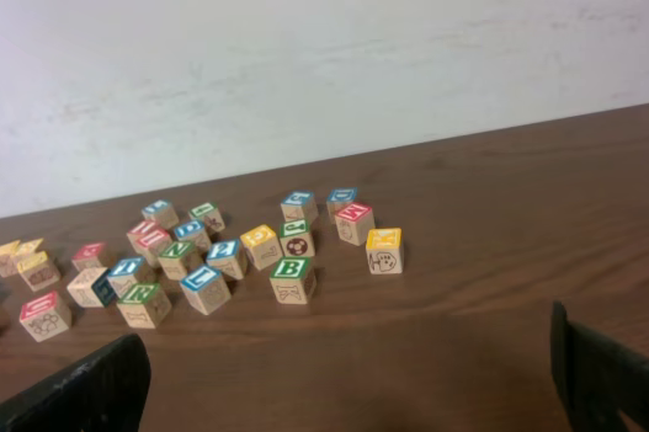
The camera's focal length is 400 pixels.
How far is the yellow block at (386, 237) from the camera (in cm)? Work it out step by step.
Actual span ~ 3.1 cm
Opposite edges: (367, 239), (400, 237)
Span in the image = sqrt((400 - 367)**2 + (239 - 237)**2) = 33 px
Distance = focal length * actual span / span in the image = 400 * 3.1 / 33 = 37.6 cm
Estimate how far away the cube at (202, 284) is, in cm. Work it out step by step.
Actual span ~ 4.0 cm
Opposite edges: (193, 272), (219, 307)
Span in the image = sqrt((219 - 193)**2 + (307 - 272)**2) = 44 px
Distance = focal length * actual span / span in the image = 400 * 4.0 / 44 = 36.4 cm
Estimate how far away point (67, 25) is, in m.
0.527
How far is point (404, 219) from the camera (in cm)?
44.2
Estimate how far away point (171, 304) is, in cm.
39.3
